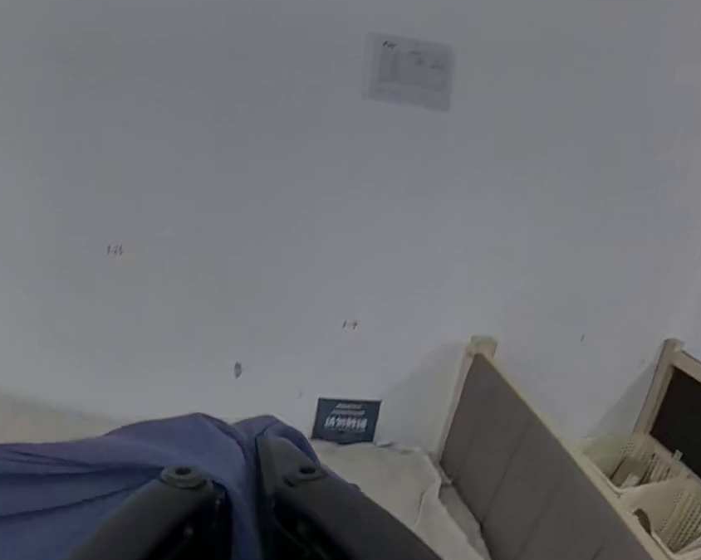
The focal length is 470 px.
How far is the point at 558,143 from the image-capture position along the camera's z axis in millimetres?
1187

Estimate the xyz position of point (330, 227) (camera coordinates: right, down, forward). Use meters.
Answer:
(-0.046, -0.126, 1.142)

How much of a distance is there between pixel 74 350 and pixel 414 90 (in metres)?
1.110

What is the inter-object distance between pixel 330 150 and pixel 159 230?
0.457 metres

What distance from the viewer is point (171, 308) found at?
1125 mm

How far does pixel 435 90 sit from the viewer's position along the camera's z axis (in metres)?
1.094

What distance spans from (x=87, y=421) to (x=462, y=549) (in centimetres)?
98.5

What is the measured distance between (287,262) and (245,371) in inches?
12.35

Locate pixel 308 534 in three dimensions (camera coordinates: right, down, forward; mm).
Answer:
(-6, 44, 75)

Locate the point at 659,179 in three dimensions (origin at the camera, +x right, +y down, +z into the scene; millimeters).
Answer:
(984, -283, 1280)

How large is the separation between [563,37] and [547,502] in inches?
43.82

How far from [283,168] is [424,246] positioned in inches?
15.96

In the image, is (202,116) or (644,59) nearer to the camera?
(202,116)

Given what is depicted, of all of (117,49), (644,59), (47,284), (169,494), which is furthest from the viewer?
(644,59)

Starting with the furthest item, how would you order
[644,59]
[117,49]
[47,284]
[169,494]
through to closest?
[644,59] → [47,284] → [117,49] → [169,494]

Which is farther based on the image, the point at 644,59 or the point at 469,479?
the point at 644,59

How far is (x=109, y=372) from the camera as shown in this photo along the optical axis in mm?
1140

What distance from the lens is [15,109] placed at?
0.913 meters

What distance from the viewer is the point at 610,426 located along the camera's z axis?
4.939 feet

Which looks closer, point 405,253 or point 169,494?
point 169,494

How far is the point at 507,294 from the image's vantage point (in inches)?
50.22

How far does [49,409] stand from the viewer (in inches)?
43.14

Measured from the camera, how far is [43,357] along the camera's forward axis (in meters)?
1.096
